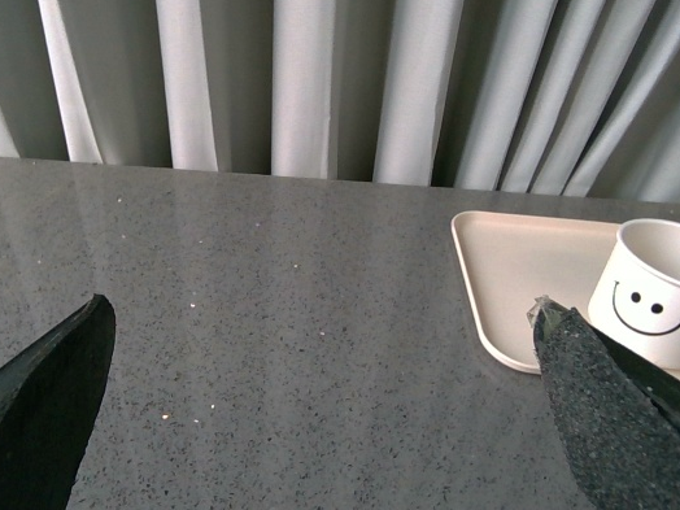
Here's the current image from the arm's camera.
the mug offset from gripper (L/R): 26.7 centimeters right
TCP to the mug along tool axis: 21.9 centimeters
